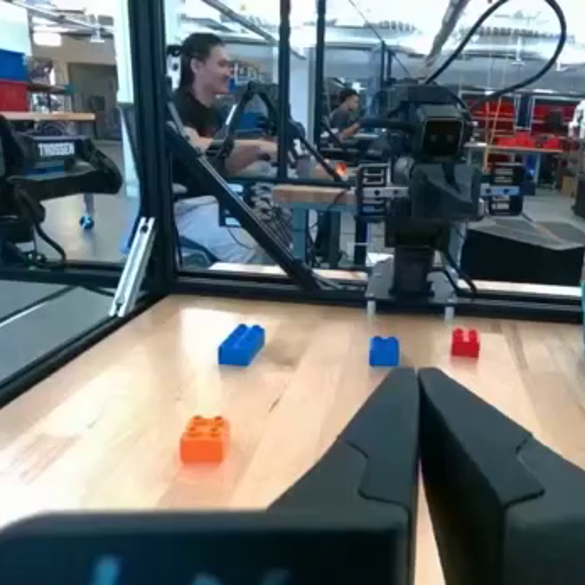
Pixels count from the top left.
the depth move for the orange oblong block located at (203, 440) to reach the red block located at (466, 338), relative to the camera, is farther
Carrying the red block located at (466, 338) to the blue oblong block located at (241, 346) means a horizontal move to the left in the frame.
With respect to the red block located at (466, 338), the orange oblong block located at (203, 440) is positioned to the left in the frame.
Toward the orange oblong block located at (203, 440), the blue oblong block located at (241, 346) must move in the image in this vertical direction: down.
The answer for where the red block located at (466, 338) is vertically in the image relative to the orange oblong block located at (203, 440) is up.
